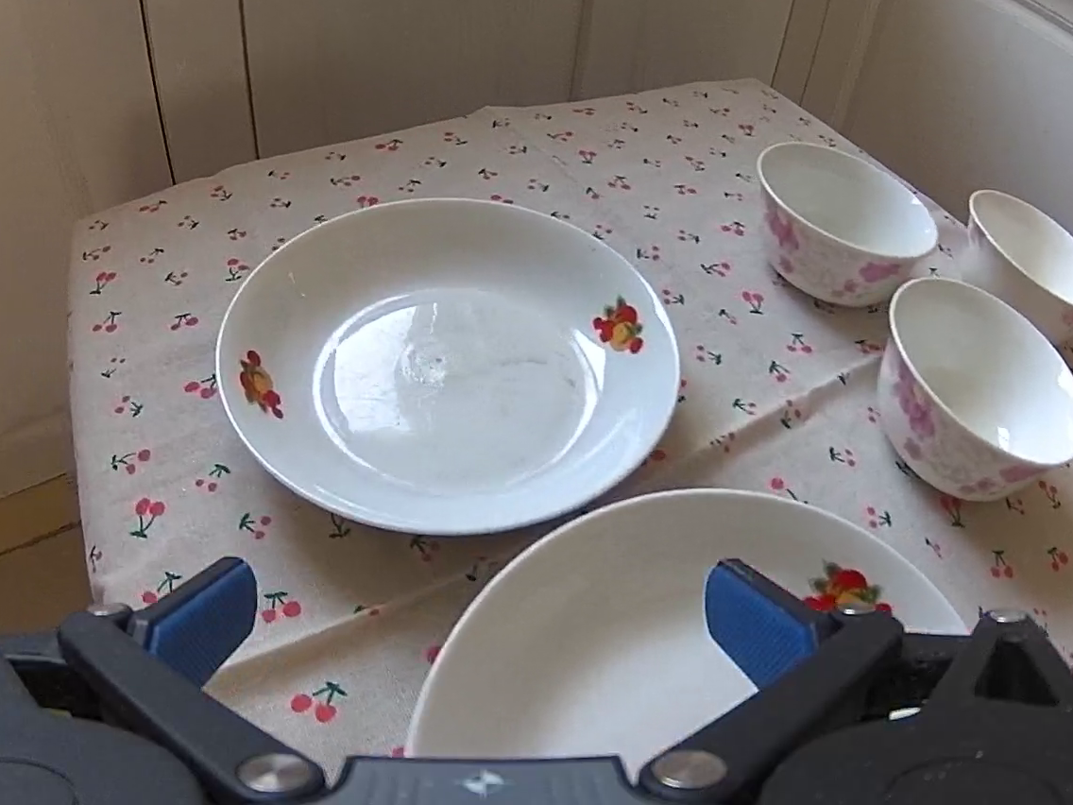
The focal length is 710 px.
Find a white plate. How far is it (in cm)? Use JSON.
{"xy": [434, 367], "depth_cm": 30.2}
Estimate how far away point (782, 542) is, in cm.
21.8
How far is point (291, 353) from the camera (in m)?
0.29
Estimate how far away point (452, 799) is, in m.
0.06
